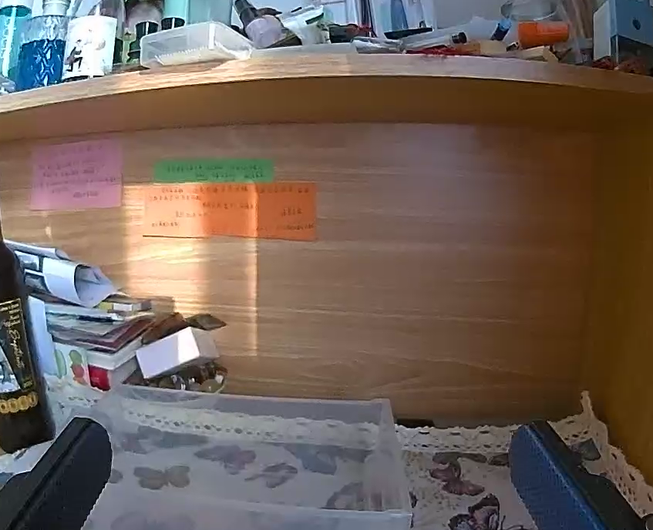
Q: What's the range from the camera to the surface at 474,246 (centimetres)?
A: 49.9 centimetres.
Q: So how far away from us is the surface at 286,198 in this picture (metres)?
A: 0.515 metres.
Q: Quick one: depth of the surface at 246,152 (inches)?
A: 20.1 inches.
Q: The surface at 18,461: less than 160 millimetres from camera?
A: No.
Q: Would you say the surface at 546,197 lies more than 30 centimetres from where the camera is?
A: Yes.
